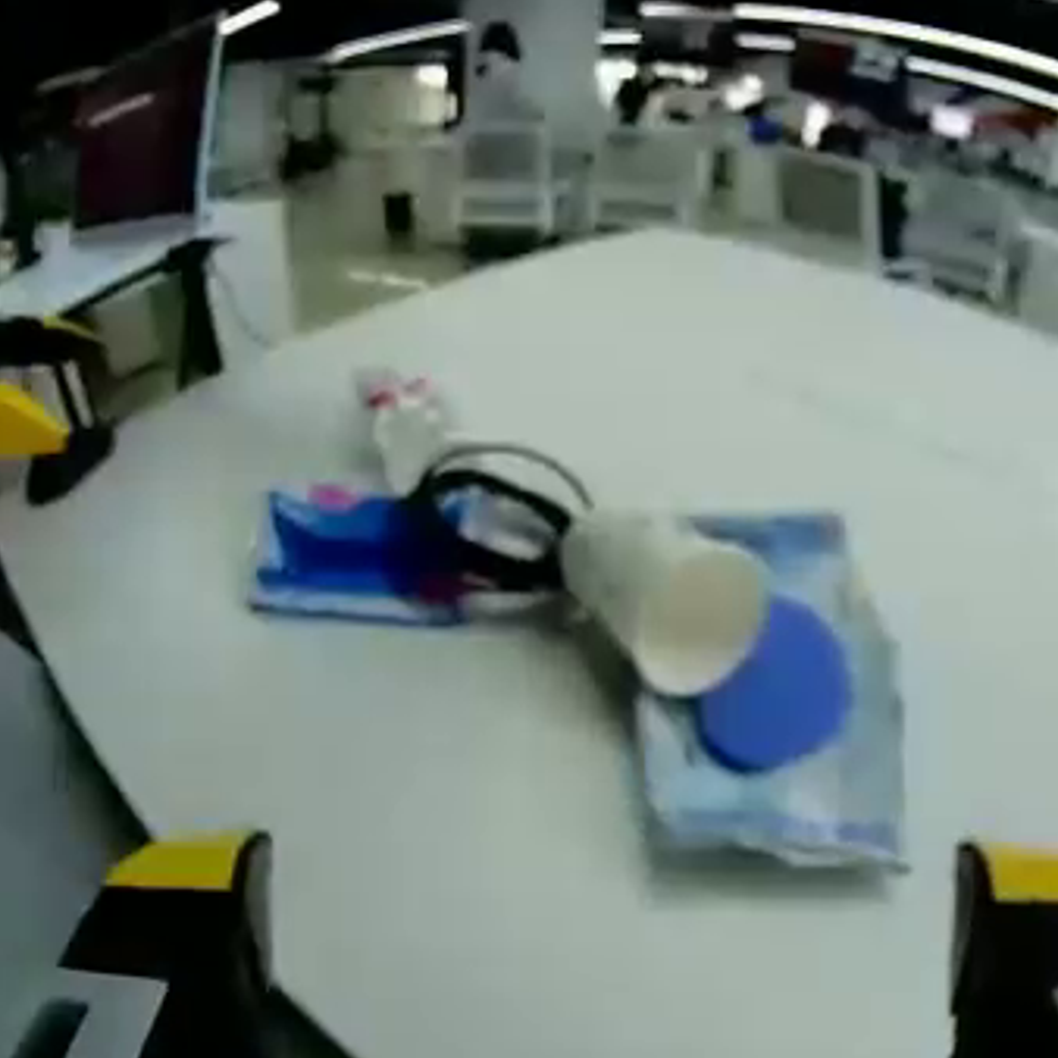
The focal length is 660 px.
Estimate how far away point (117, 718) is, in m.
0.26
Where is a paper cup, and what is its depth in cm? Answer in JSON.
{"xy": [677, 596], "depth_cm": 25.5}
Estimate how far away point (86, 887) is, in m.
0.20
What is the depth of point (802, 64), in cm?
256.5
